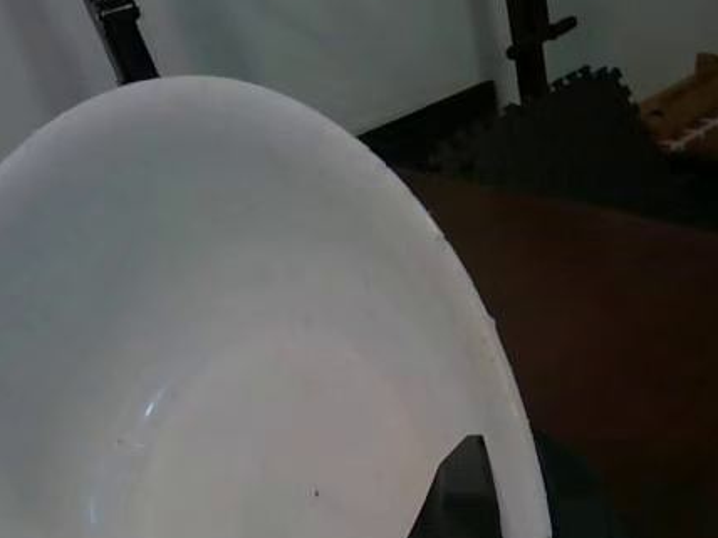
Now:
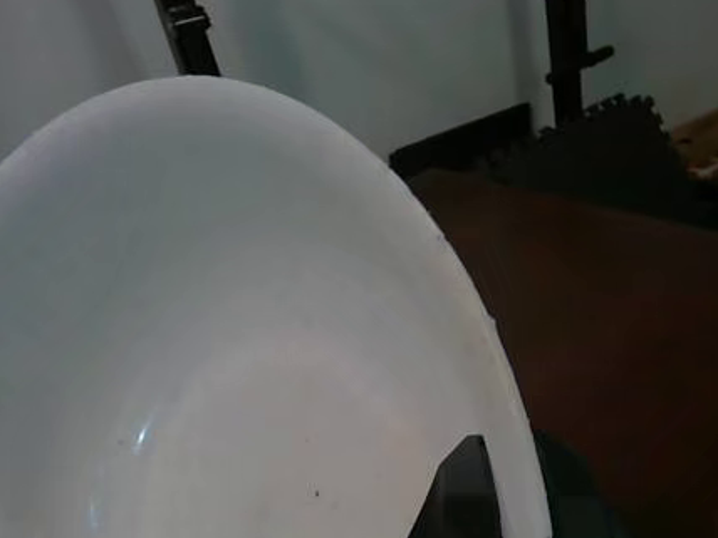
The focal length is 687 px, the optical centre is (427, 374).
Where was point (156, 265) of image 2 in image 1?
out of view
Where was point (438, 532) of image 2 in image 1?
on the gripper
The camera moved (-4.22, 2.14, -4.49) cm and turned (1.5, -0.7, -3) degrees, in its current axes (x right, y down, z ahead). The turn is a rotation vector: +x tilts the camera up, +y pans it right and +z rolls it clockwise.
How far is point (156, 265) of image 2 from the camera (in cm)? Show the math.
In image 1: out of view, so can't triangulate
Depth by eye ≈ 13.2 cm
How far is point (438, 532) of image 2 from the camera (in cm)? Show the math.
In image 1: it moves with the camera, so can't triangulate
Depth by eye ≈ 7.6 cm
